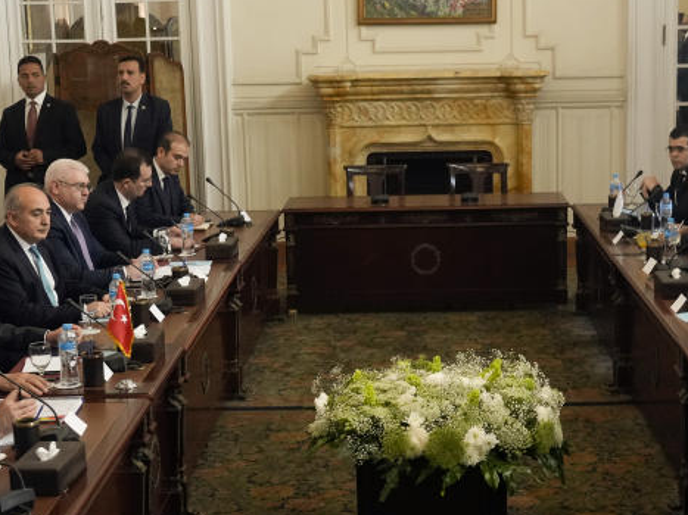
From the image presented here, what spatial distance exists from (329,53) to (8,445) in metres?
6.64

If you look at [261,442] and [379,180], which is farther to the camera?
[379,180]

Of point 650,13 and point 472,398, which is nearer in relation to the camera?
point 472,398

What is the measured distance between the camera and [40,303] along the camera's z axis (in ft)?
19.3

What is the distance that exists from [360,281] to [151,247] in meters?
1.71

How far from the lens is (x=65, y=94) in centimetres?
1014

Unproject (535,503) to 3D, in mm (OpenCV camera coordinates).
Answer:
(809, 1041, 5384)

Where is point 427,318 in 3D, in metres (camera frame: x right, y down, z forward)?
(0.56, 0.40, 8.40)

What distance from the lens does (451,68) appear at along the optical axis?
1019 cm

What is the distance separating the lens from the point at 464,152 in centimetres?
1027

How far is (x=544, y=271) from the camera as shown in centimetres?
850

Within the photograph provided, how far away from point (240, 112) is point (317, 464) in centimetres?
495

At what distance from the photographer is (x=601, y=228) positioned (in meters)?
7.71

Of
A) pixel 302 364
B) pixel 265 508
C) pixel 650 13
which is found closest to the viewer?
pixel 265 508

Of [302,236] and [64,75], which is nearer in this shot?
[302,236]

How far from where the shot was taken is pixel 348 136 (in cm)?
1019

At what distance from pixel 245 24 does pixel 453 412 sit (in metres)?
6.43

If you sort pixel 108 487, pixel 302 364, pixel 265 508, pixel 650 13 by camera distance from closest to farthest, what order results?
pixel 108 487, pixel 265 508, pixel 302 364, pixel 650 13

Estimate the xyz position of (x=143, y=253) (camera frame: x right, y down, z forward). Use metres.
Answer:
(-1.10, -0.02, 7.09)

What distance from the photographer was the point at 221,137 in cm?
1039

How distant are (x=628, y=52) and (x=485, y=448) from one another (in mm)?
6468

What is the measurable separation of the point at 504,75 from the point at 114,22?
10.4 ft

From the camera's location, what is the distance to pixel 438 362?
15.2ft
